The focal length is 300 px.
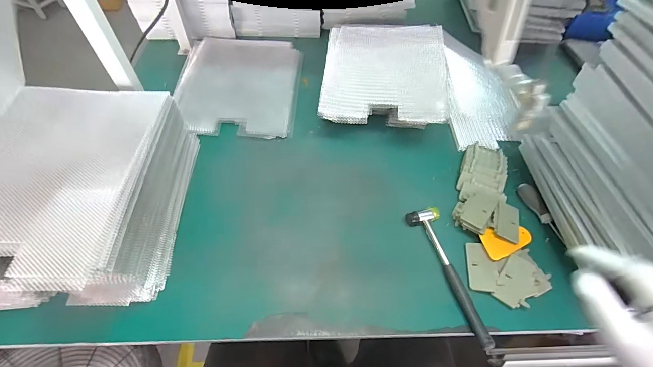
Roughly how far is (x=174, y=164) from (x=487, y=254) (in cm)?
59.3

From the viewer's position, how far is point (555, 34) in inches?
34.61

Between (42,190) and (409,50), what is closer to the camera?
(42,190)

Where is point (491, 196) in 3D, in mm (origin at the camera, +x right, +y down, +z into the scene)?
(327, 26, 594)

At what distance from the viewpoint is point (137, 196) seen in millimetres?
438

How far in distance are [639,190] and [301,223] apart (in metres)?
0.503

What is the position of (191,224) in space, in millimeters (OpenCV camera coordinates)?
(-244, 74, 541)

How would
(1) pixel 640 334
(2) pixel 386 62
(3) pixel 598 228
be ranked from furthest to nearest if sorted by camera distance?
(2) pixel 386 62 > (3) pixel 598 228 > (1) pixel 640 334

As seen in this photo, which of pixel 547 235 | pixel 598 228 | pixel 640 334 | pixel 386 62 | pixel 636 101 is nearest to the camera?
pixel 640 334

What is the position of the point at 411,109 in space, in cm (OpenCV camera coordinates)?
(17.2, -14.9, 60.6)

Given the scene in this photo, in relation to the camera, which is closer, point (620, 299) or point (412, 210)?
point (620, 299)

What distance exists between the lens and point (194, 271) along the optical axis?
1.696 ft

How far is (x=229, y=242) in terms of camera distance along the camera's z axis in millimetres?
549

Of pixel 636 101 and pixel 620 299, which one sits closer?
pixel 620 299

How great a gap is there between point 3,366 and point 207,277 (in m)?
0.608

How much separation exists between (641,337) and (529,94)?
23.0cm

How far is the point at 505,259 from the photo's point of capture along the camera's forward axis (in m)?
0.530

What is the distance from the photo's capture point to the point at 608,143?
0.446 meters

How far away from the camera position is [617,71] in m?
0.429

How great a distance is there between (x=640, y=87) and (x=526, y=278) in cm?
32.0

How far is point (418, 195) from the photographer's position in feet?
2.015

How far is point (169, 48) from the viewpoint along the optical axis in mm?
857

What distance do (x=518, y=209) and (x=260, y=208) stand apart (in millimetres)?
505
